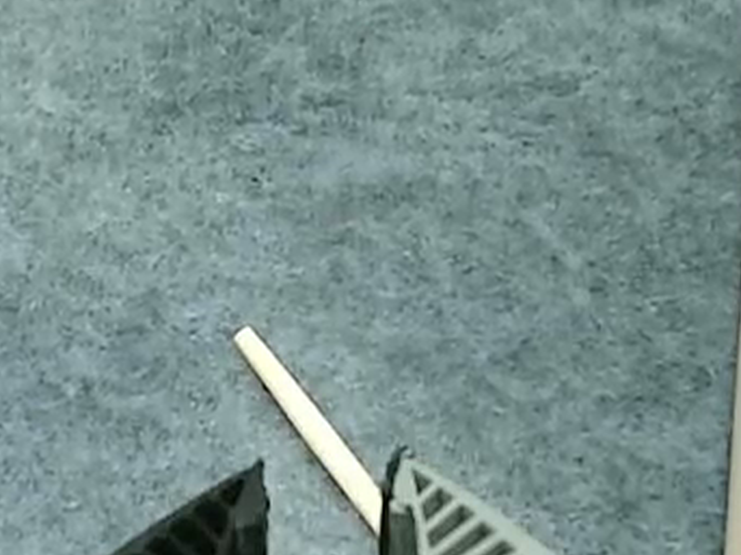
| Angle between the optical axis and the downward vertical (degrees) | 12 |
